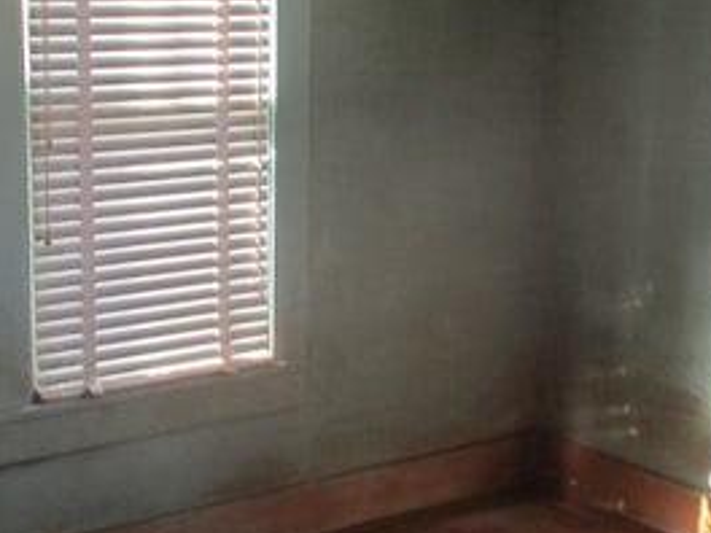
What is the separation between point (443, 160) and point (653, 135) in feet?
2.18

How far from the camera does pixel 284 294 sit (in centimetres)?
432

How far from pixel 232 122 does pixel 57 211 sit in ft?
1.93

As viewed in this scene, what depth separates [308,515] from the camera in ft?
14.9

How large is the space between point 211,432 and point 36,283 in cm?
74

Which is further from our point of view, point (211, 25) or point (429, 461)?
point (429, 461)

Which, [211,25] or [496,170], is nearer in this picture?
[211,25]

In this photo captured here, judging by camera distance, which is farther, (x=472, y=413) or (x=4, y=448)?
(x=472, y=413)

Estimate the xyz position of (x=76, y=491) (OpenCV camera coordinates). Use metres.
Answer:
(-0.77, 0.62, 4.03)

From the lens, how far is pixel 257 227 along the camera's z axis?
4246mm

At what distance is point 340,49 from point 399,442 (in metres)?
1.29

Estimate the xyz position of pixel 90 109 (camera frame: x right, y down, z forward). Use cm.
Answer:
(-70, -41, 384)

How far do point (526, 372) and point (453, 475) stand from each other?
447mm

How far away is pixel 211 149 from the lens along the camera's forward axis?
13.5 ft

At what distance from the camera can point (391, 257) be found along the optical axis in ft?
15.1

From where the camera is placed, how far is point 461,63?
4.65 meters

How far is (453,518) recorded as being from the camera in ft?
15.7

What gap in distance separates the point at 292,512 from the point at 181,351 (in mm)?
697

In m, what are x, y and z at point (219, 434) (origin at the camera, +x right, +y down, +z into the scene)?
(-0.40, 0.50, 4.29)

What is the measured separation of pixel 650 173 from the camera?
4614mm

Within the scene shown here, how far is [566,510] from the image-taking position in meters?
4.88
